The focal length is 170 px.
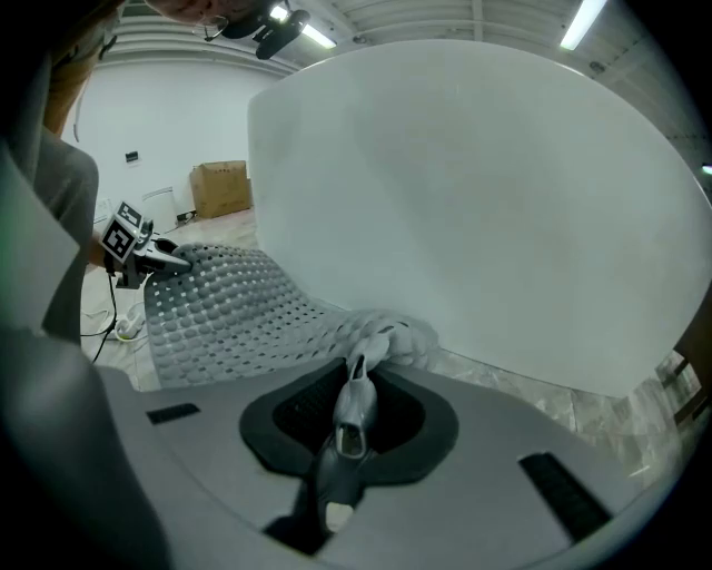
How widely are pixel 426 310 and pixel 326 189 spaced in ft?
1.037

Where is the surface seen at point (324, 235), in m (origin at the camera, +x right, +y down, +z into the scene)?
(-0.070, -0.097, 0.369)

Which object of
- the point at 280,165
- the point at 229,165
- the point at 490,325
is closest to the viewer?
the point at 490,325

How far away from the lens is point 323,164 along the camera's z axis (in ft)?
0.965

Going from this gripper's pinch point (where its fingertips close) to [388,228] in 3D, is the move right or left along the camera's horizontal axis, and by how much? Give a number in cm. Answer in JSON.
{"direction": "right", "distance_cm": 6.7}

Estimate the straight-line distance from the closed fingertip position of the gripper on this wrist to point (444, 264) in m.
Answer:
0.236

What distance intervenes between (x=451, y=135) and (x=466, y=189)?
0.083 metres

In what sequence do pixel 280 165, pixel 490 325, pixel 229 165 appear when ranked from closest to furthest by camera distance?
pixel 490 325
pixel 280 165
pixel 229 165

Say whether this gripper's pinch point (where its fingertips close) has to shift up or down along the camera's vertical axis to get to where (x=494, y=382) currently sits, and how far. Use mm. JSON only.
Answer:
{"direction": "down", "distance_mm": 160}

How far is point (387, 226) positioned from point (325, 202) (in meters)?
0.144

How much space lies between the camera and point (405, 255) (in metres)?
0.295

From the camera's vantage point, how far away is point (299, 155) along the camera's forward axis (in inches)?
12.23

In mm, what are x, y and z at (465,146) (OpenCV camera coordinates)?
(155, -185, 173)

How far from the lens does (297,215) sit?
384mm

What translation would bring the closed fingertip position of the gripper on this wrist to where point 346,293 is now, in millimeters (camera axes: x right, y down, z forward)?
(-15, -16, 299)

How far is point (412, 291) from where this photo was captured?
316 millimetres

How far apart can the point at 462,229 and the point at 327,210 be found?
25.8cm

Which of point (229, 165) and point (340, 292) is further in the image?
point (229, 165)

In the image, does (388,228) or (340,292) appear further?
(340,292)

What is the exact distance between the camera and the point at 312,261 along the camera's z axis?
422 millimetres

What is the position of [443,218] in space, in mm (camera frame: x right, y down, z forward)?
(137, -93, 236)

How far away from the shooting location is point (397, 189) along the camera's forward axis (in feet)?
0.824

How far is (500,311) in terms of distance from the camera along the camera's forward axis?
23.9 cm

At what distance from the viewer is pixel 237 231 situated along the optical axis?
106.5cm

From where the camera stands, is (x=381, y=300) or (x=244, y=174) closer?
(x=381, y=300)

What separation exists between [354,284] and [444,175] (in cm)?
27.5
